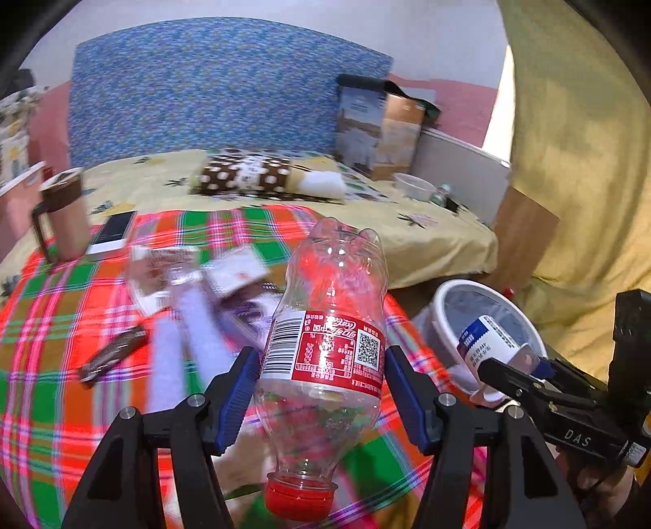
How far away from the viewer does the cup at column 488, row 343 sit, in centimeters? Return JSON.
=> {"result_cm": 16.7}
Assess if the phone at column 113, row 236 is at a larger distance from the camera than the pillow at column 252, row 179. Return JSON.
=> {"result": false}
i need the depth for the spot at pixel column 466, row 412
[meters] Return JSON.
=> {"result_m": 0.064}
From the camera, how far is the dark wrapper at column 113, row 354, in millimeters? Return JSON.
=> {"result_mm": 166}
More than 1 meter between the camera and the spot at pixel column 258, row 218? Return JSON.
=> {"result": false}
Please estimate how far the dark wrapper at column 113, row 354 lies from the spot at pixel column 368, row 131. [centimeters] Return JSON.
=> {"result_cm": 133.2}
